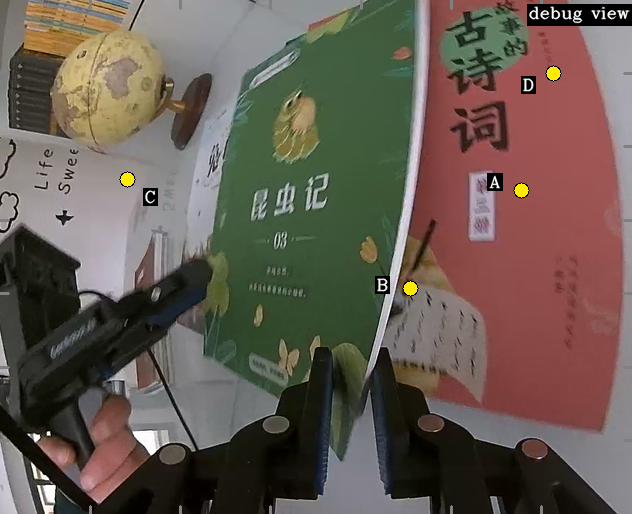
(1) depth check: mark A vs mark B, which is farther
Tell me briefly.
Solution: The farther one is mark B.
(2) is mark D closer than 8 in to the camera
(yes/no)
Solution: Yes.
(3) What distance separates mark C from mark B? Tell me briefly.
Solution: They're about 83.2 in apart.
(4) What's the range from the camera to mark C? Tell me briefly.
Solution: 70.9 in from the camera.
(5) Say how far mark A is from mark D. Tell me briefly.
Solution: Around 2.1 in, point to point.
